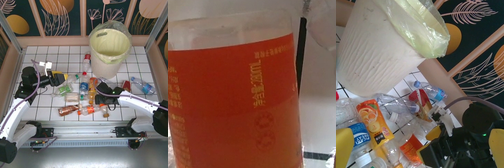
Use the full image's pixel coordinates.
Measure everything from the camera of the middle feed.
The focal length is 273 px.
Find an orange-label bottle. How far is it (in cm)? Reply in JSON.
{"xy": [231, 111], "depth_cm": 9.3}
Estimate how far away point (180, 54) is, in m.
0.094
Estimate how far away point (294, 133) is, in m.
0.107
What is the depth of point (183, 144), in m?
0.103
